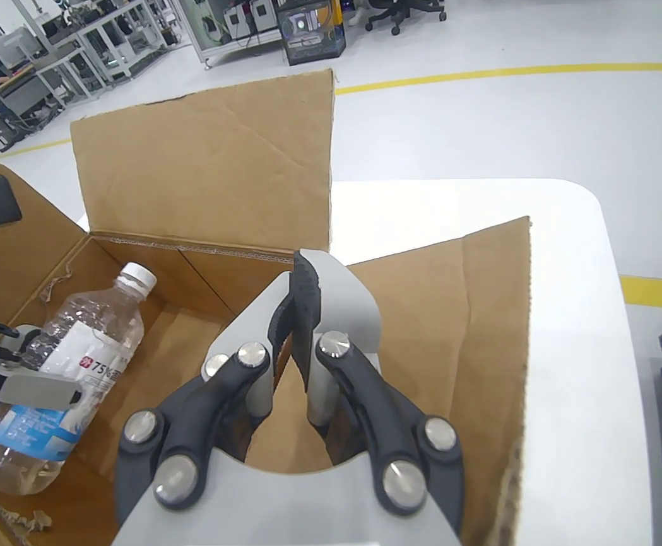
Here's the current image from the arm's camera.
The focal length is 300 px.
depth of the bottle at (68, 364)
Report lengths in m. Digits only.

0.19

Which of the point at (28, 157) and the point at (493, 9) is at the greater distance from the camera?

point at (28, 157)

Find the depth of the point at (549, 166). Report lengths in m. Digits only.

1.29

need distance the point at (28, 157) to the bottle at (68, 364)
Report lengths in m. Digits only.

4.73

